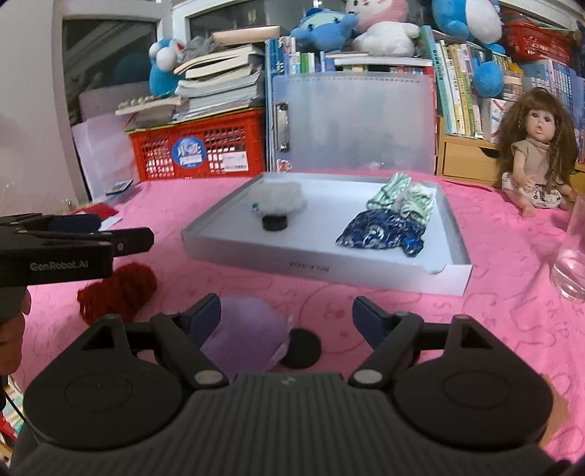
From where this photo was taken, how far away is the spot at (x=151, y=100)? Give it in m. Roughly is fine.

0.56 m

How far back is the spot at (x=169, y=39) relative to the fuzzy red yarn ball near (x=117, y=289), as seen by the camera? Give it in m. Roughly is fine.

0.38 m

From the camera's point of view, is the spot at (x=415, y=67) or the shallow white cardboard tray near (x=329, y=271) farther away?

the spot at (x=415, y=67)

